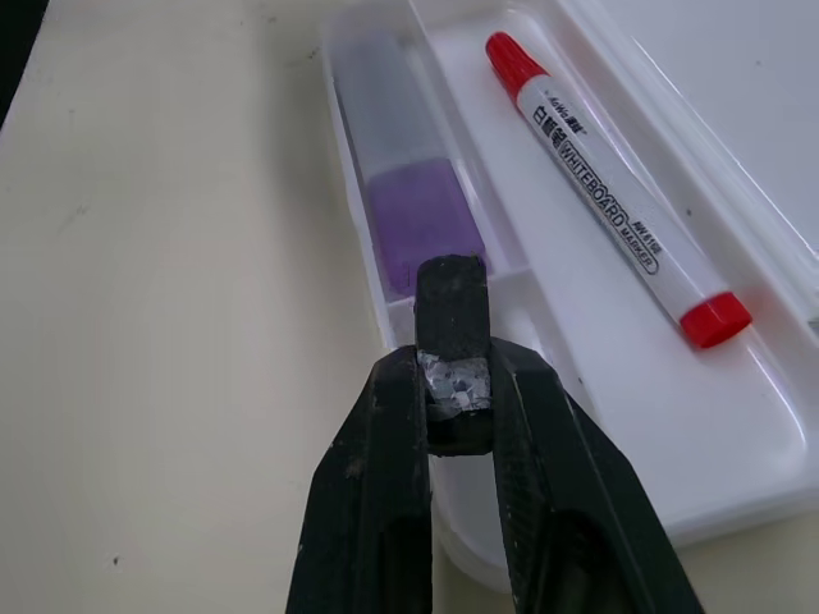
1. Knock the small dark block located at (452,310) into the red marker located at (603,191): which way does the red marker located at (603,191) go on camera, right or left?
[1] right
[2] left
[1]
2. If they were exactly equal in size, which would fill less of the frame: the red marker located at (603,191) or the small dark block located at (452,310)?
[1] the small dark block
[2] the red marker
[2]
3. After img = np.flipud(img), which side of the small dark block located at (452,310) is the red marker located at (603,191) on, left or right?
[1] left
[2] right
[2]
4. Turn the image a quarter turn counterclockwise. Which of the small dark block located at (452,310) or the red marker located at (603,191) would then be further right?
[1] the small dark block
[2] the red marker
[1]
5. In a depth image where larger numbers mean farther from the camera, which would have the smaller value, the small dark block located at (452,310) or the red marker located at (603,191)?
[1] the small dark block
[2] the red marker
[1]
